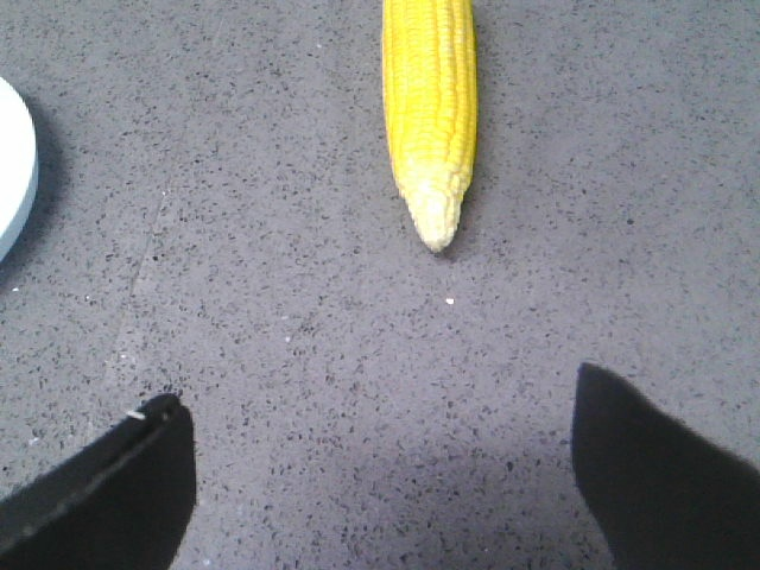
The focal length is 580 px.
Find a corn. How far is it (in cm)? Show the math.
Pixel: (430, 107)
Opposite edges: (385, 126), (476, 126)
Size in pixels = 476 − 385 = 91 px
Real size ≈ 4.5 cm
Depth = focal length × real size ÷ size in pixels = 580 × 4.5 ÷ 91 = 28.7 cm
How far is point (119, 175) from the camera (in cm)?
30.8
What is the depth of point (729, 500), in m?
0.073
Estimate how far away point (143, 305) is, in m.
0.271
